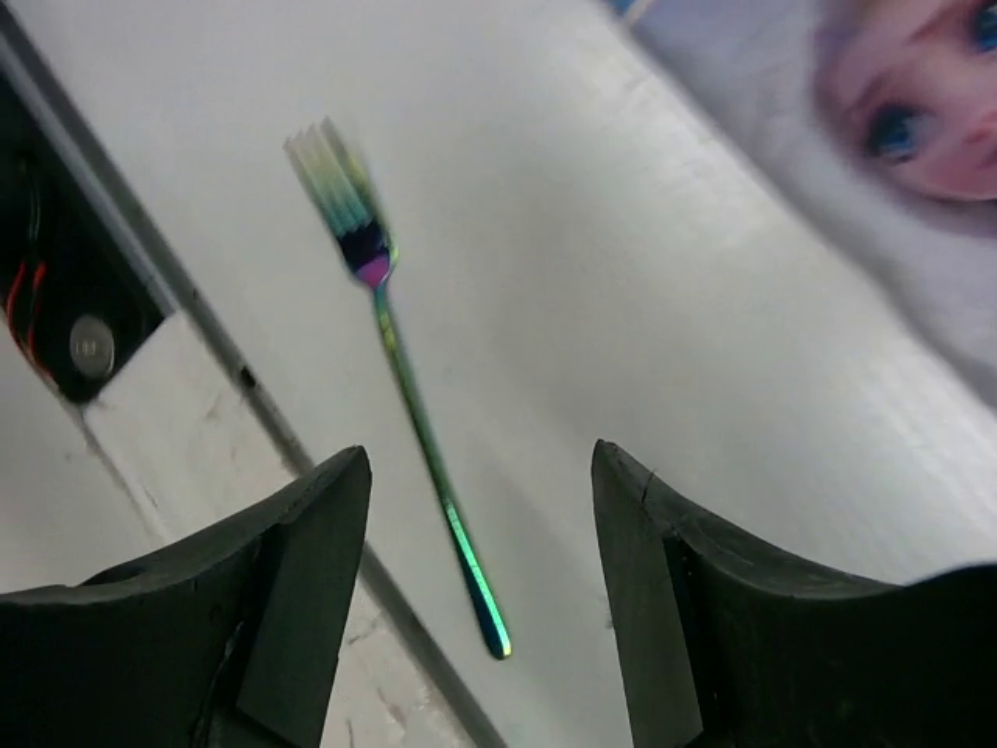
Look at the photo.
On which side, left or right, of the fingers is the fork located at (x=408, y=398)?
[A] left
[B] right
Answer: [A]
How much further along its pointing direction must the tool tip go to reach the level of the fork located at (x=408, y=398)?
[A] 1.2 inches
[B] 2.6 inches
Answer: [B]
